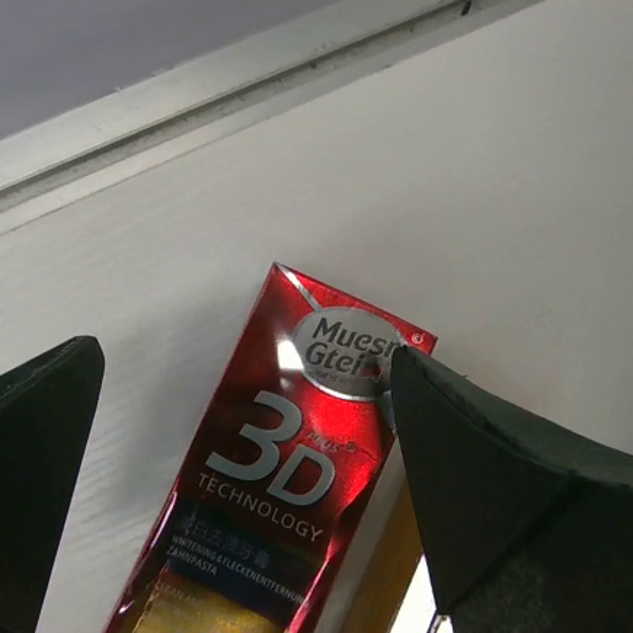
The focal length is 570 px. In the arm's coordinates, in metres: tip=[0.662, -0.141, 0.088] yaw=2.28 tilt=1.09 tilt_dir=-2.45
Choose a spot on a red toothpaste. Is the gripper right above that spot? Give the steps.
Red toothpaste: pixel (245, 549)
Spot straight below the gripper: (246, 362)
Error right in the image ≈ 0.000 m
Error up in the image ≈ -0.054 m
Image right, in the arm's axes = (cos(yaw), sin(yaw)) = (cos(2.28), sin(2.28)) = (-0.651, 0.759)
Image up, in the arm's axes = (-sin(yaw), cos(yaw)) = (-0.759, -0.651)
Move = error right × image right + error up × image up = 0.000 × (-0.651, 0.759) + (-0.054) × (-0.759, -0.651) = (0.041, 0.035) m
Target = tip + move = (0.662, -0.141) + (0.041, 0.035) = (0.703, -0.106) m
Distance to move = √(0.041² + 0.035²) = 0.054 m
Lined up (within 0.02 m)? 0.054 ≥ 0.02, so no
